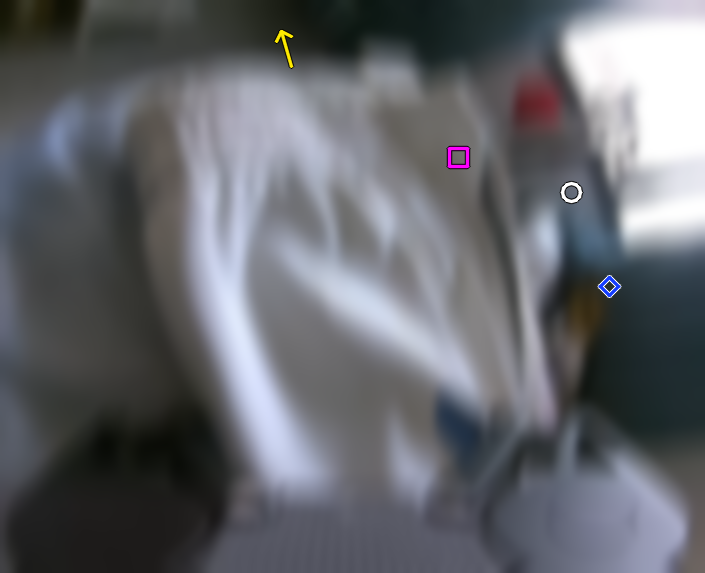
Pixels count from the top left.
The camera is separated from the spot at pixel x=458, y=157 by 0.32 meters.
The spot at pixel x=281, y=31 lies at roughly 1.24 meters from the camera.
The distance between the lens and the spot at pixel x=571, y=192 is 1.38 meters.
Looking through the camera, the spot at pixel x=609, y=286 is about 1.33 meters away.
